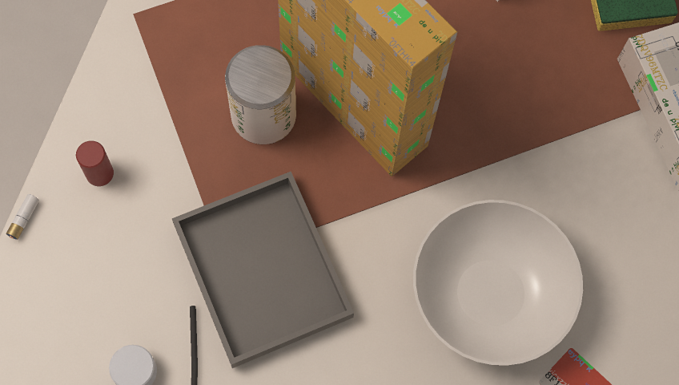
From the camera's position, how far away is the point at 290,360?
126.6 cm

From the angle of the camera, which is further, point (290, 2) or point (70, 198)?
point (70, 198)

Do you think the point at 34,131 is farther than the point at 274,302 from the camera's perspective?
Yes

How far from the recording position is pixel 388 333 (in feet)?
4.193

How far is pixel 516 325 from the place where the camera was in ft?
4.196

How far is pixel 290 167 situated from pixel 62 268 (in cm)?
27.3

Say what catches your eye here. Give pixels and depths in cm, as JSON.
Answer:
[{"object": "can", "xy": [261, 94], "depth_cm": 124.3}, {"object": "battery", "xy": [22, 216], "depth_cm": 129.6}]

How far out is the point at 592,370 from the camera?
1.270m

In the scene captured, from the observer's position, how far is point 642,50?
1.331 m

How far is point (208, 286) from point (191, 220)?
0.252 ft

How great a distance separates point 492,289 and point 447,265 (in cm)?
5.4

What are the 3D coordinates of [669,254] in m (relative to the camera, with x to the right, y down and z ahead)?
(0.366, 0.069, 1.315)

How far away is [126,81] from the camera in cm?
136.7

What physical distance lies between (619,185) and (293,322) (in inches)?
15.74

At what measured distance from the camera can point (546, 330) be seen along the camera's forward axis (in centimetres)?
125.7

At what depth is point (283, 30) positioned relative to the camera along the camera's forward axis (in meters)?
1.294

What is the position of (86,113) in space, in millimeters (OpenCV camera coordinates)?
(-289, -90, 1353)

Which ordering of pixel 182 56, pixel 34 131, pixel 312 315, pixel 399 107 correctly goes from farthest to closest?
pixel 34 131
pixel 182 56
pixel 312 315
pixel 399 107
